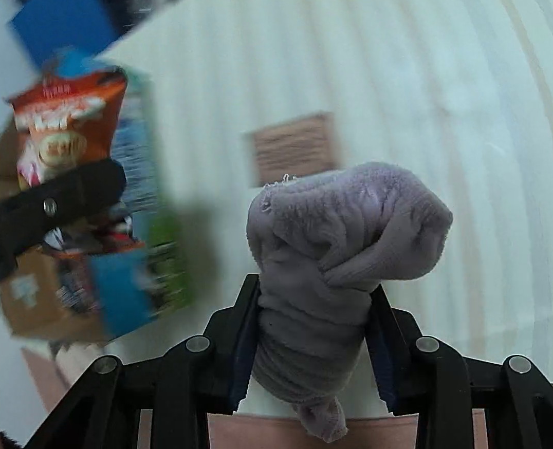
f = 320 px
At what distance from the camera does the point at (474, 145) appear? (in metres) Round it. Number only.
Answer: 0.21
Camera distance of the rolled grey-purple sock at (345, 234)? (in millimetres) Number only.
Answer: 88
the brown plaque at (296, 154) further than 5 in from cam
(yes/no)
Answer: Yes.
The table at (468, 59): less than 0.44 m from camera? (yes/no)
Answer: Yes.
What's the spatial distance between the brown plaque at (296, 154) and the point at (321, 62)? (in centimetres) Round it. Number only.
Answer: 9
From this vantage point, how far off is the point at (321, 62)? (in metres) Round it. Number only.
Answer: 0.25
